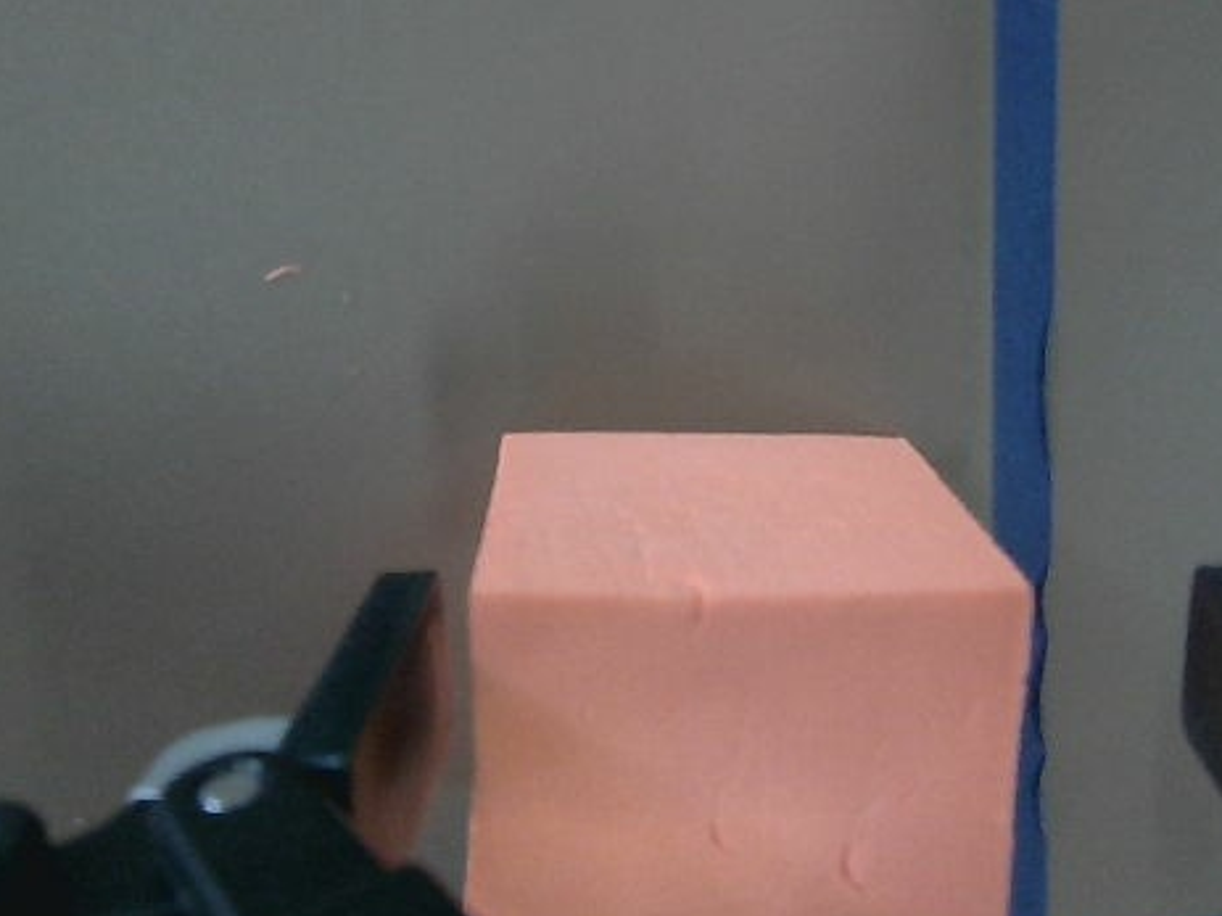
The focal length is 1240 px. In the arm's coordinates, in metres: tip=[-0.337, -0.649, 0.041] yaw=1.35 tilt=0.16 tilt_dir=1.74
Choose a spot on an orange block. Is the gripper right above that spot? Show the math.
Orange block: at (750, 642)
Spot straight below the gripper: (812, 606)
Offset right in the image ~ -0.012 m
Offset up in the image ~ 0.008 m (measured in the arm's xy plane; from this camera angle, the point appears below the landing spot)
Image right, in the arm's axes = (cos(yaw), sin(yaw)) = (cos(1.35), sin(1.35)) = (0.219, 0.976)
Image up, in the arm's axes = (-sin(yaw), cos(yaw)) = (-0.976, 0.219)
Move = offset right * image right + offset up * image up = -0.012 * (0.219, 0.976) + 0.008 * (-0.976, 0.219) = (-0.010, -0.010) m
Goal = tip + move = (-0.337, -0.649) + (-0.010, -0.010) = (-0.347, -0.659) m
Length of the move = sqrt((-0.010)**2 + (-0.010)**2) = 0.014 m
Lined up (within 0.02 m)? 0.014 < 0.02, so yes
